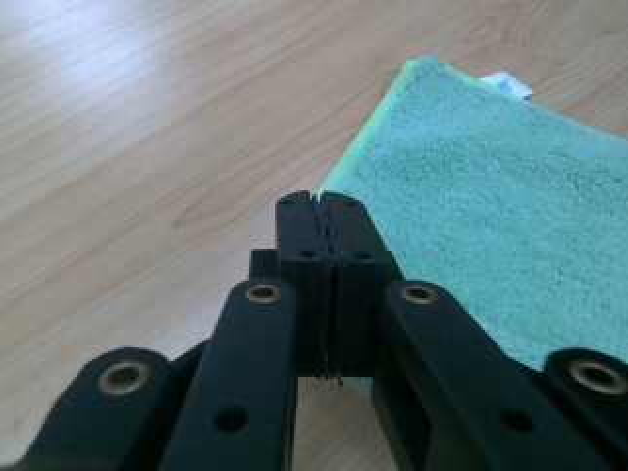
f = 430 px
**Question:** How far from the camera would you say the point at column 36, row 228 is?
**Answer:** around 16.5 centimeters

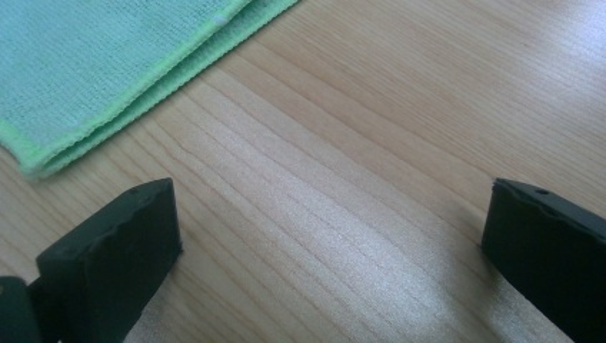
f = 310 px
**Question:** How far from the camera would you say the point at column 546, row 125 is?
**Answer:** around 11.7 centimeters

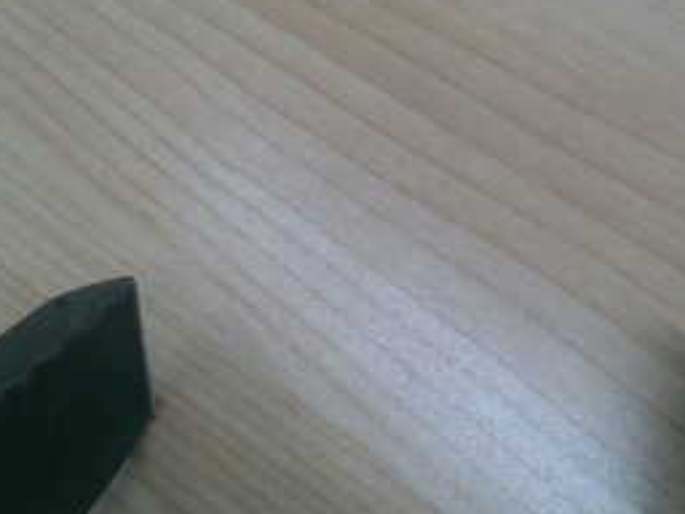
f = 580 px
**Question:** How far from the camera would you say the point at column 335, row 161 is?
**Answer:** around 12.0 centimeters

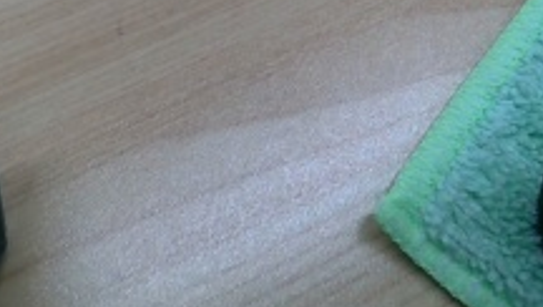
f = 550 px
**Question:** How far from the camera would you say the point at column 260, row 1 is?
**Answer:** around 11.5 centimeters

